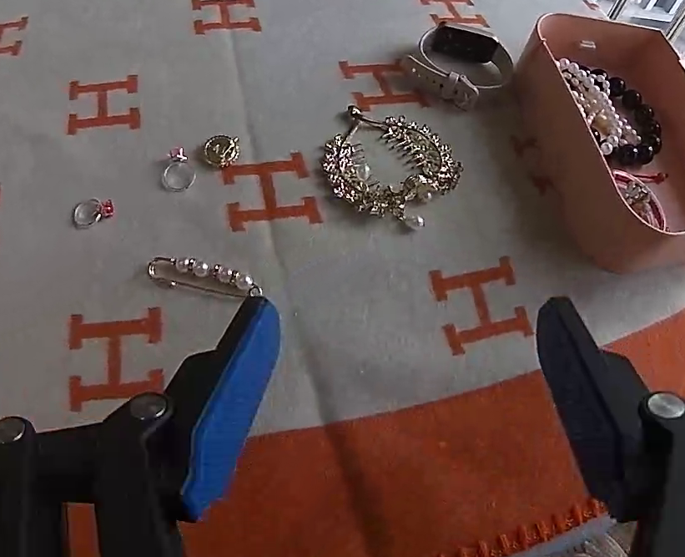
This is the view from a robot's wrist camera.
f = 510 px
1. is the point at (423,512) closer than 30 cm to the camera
yes
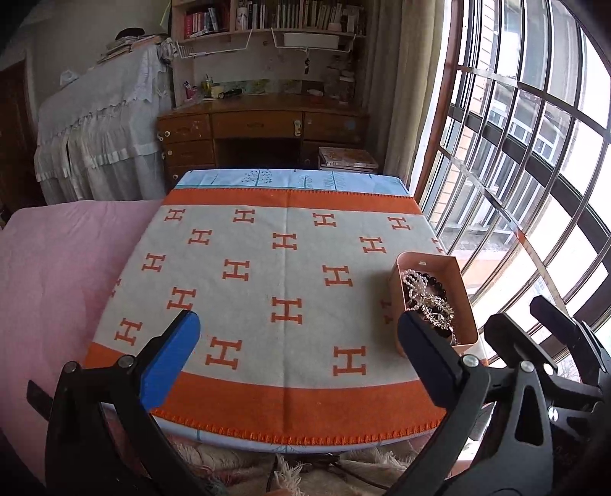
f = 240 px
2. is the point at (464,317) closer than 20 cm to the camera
no
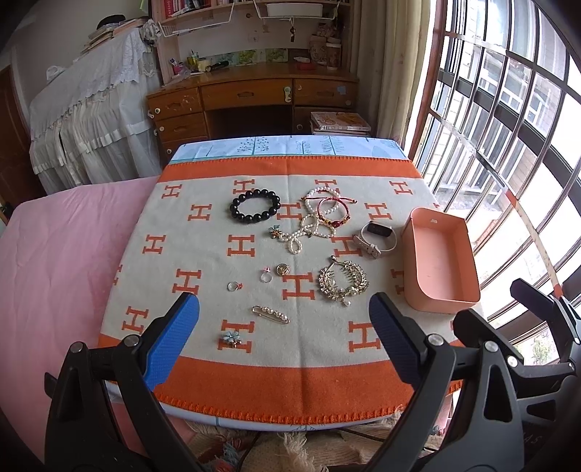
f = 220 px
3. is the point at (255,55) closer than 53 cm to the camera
no
